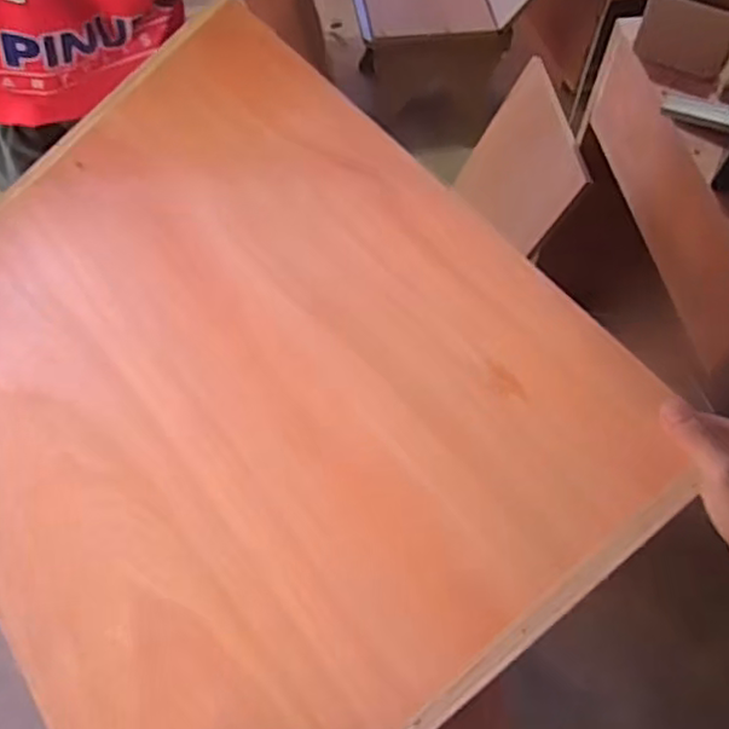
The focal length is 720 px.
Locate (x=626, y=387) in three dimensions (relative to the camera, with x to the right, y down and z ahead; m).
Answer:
(0.198, 0.018, 0.534)

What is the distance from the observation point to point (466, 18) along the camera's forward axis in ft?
6.975

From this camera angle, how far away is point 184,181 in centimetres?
73.9

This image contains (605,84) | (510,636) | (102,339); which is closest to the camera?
(510,636)

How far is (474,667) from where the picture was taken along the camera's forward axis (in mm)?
525

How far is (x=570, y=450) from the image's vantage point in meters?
0.545

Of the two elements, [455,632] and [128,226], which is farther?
[128,226]

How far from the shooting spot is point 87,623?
625mm

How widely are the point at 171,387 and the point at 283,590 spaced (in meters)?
0.220

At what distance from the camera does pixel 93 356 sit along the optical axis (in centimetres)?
71.3

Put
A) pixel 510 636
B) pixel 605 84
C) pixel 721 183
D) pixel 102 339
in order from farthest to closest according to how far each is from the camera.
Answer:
pixel 605 84 → pixel 721 183 → pixel 102 339 → pixel 510 636

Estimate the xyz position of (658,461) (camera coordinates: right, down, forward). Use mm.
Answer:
(216, 71, 522)

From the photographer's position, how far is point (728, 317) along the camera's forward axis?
3.426 ft

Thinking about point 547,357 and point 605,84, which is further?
point 605,84

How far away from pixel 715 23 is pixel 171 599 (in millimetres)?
1200

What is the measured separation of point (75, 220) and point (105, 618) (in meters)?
0.412

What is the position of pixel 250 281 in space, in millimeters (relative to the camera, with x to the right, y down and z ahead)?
(-107, -79, 681)

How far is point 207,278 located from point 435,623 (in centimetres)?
38.0

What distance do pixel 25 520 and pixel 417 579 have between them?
37.9cm

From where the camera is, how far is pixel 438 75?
226.0 centimetres

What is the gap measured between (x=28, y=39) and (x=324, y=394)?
574mm

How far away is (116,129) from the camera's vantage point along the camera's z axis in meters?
0.791

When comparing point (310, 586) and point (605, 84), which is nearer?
point (310, 586)
